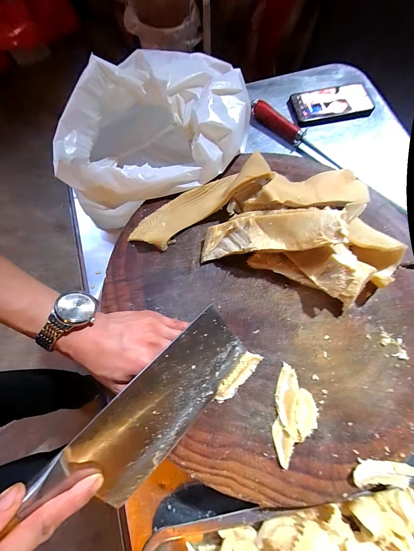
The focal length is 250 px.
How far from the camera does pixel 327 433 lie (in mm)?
285

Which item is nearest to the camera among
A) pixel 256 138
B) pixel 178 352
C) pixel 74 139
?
pixel 178 352

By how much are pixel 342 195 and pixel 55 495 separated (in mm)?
464

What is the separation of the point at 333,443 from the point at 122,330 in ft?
0.893

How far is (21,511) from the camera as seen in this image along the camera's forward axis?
195 mm

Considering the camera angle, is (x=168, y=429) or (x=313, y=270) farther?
(x=313, y=270)

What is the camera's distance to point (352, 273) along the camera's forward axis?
28.8 centimetres

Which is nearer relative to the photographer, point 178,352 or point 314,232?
point 178,352

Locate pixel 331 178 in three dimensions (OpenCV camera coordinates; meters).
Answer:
(0.183, -0.143, 0.364)

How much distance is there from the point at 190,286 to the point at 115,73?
1.192 ft

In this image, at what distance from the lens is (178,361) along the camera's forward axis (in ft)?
0.859

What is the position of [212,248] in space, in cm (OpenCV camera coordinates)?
(0.7, -3.8, 34.8)

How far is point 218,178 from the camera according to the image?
38.4 centimetres

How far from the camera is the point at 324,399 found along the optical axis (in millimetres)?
297

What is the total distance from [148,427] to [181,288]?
0.541ft

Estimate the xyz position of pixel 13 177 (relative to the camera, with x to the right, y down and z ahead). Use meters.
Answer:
(-1.049, -0.530, 1.339)

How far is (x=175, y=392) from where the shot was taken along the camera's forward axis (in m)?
0.264

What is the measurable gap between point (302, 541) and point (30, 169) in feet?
5.703

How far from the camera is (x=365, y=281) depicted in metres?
0.307

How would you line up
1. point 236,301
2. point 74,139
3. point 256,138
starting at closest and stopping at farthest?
point 236,301 < point 74,139 < point 256,138

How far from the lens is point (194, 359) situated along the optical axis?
0.271m

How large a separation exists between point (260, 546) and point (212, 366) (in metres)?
0.215

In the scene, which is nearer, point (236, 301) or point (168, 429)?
point (168, 429)
